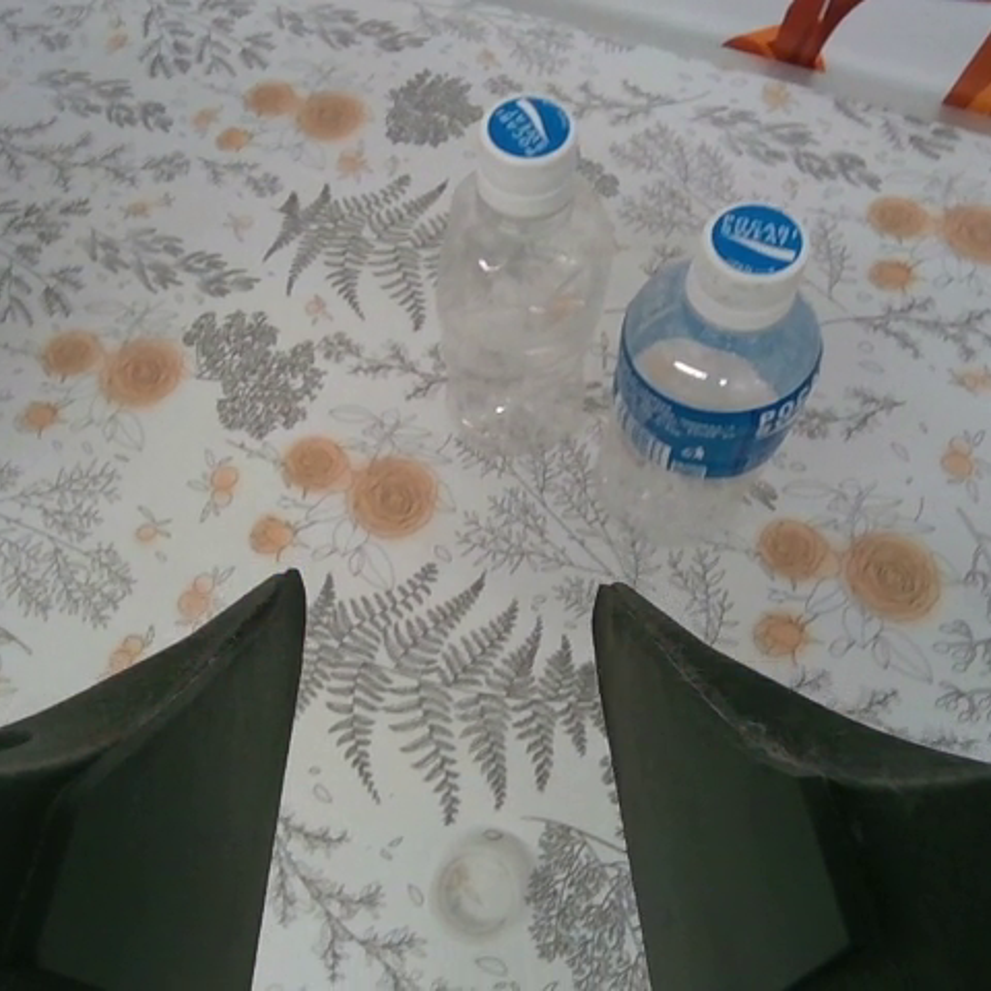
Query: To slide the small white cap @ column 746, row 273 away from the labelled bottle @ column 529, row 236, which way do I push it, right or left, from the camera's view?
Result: Right
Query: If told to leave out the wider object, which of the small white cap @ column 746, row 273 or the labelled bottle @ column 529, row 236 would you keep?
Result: The small white cap
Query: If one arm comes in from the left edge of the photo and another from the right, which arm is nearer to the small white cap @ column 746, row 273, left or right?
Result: Right
